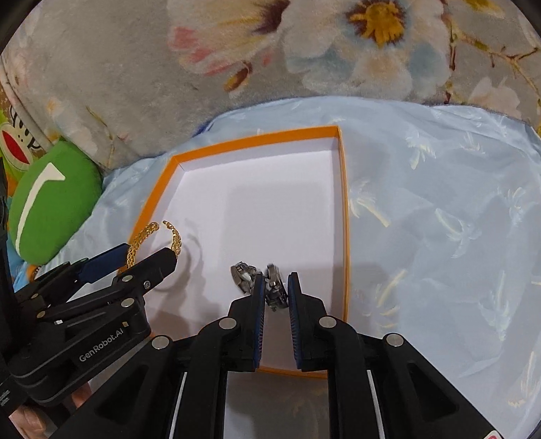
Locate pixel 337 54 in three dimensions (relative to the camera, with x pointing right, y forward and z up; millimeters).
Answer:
(80, 202, 202)

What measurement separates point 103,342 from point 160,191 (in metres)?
0.210

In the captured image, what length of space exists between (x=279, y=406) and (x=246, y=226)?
6.14 inches

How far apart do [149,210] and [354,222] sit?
0.710 ft

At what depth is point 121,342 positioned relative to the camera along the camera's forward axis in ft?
0.229

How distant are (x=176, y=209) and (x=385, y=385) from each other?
10.30 inches

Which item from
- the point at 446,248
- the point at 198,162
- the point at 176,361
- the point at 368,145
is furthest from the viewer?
the point at 198,162

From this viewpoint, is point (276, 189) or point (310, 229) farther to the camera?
point (276, 189)

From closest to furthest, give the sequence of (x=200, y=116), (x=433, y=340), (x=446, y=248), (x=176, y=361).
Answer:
(x=176, y=361)
(x=433, y=340)
(x=446, y=248)
(x=200, y=116)

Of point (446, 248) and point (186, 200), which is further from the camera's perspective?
point (186, 200)

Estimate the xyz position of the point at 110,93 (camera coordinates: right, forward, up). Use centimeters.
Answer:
(-27.5, 25.4, 21.9)

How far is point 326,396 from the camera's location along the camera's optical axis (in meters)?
0.101

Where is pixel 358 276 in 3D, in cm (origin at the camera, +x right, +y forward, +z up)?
(6.5, 14.8, -4.2)

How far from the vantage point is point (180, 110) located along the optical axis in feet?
1.002

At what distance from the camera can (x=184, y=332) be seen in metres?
0.155

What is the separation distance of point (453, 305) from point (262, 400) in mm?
149

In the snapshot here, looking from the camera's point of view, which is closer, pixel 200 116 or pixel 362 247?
pixel 362 247

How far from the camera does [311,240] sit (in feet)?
0.576

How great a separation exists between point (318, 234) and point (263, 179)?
0.291 feet

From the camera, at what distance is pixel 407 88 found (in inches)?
8.35

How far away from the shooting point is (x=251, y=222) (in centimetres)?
20.7

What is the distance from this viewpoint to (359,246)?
161 mm

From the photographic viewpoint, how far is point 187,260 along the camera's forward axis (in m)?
0.203
